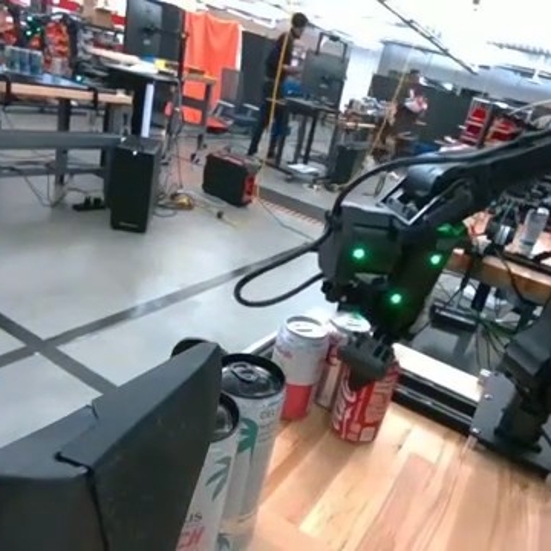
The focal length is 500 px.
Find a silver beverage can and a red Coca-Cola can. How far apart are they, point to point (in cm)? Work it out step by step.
Silver beverage can: at (254, 383), depth ~ 35.1 cm
Red Coca-Cola can: at (360, 407), depth ~ 61.6 cm
Offset across the image ~ 12.6 cm
Depth offset = 61.6 - 35.1 = 26.5 cm
Distance = sqrt(offset across the image**2 + depth offset**2) = sqrt(12.6**2 + 26.5**2) = 29.3 cm
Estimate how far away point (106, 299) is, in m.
2.601
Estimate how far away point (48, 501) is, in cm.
5.1
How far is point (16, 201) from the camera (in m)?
3.591
